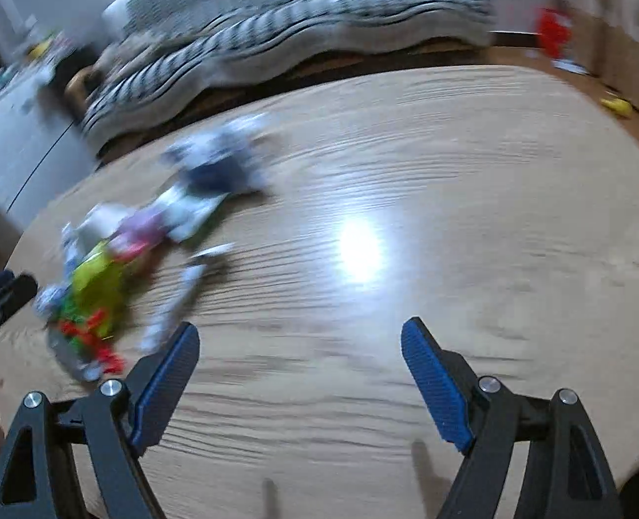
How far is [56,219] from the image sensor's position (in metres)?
0.422

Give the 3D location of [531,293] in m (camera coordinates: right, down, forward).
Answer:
(0.146, 0.025, 0.171)

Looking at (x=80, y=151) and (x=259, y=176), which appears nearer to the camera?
(x=259, y=176)

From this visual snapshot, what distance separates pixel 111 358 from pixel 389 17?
1.061m

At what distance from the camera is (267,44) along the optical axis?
76.0cm

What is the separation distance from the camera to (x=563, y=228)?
18.8 centimetres

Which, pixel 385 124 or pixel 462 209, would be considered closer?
pixel 462 209

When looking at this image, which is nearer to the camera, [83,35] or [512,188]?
[512,188]

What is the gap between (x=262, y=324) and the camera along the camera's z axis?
208 millimetres

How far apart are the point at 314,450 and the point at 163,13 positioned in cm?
168.1

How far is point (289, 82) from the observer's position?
0.870 m

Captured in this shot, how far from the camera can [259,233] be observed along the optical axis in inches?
10.18

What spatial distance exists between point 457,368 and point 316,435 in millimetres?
111

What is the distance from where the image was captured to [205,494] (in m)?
0.143

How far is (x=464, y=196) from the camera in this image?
229 mm

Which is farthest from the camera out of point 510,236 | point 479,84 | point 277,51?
point 277,51

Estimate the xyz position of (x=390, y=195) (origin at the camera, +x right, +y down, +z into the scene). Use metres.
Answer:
(0.061, -0.053, 0.248)

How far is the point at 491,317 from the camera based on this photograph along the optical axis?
171mm

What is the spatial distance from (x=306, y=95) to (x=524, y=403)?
436 millimetres

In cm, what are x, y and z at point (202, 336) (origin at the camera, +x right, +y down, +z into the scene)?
(-8.8, 5.9, 21.3)

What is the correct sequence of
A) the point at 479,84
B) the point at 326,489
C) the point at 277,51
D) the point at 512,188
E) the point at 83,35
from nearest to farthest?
the point at 326,489 < the point at 512,188 < the point at 479,84 < the point at 277,51 < the point at 83,35

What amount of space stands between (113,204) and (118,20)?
1.437 meters

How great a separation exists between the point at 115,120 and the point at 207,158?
0.972m
